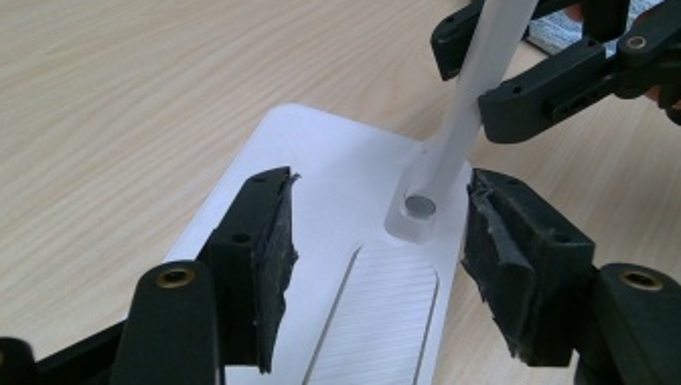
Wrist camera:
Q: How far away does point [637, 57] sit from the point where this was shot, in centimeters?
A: Roughly 12.6 centimeters from the viewpoint.
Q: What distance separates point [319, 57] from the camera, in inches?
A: 12.4 inches.
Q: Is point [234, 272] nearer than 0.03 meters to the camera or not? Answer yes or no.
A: No
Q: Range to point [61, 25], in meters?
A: Somewhere near 0.300 meters.
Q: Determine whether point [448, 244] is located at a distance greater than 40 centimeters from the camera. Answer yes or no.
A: No
